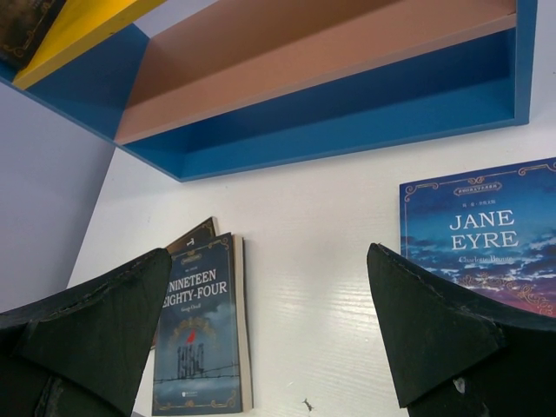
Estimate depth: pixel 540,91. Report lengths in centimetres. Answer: 33.7 cm
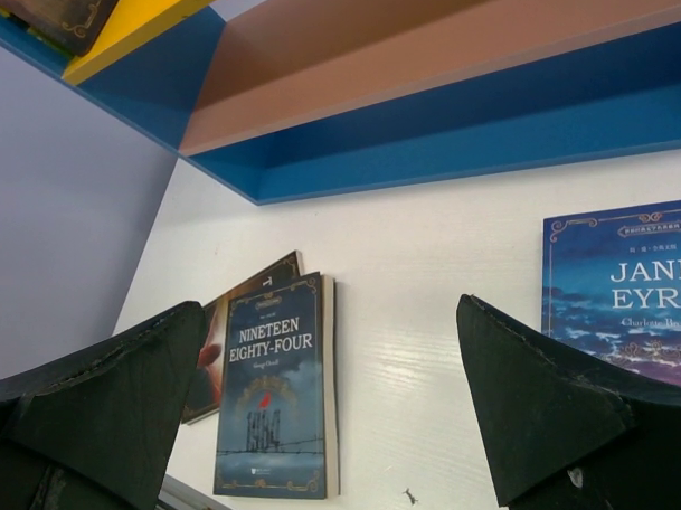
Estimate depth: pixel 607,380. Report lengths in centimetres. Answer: 7.7 cm
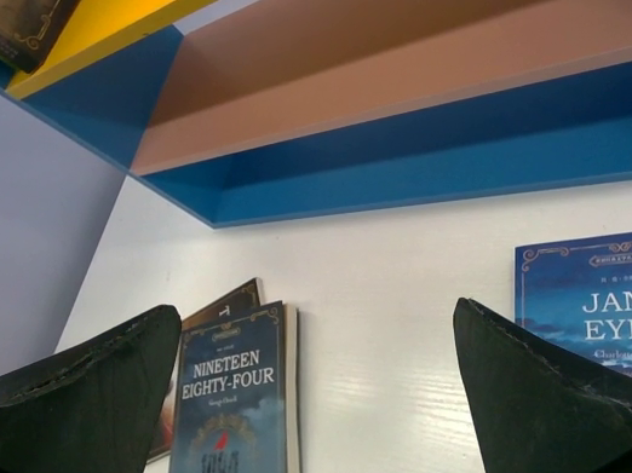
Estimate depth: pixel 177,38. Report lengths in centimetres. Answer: 56.8 cm
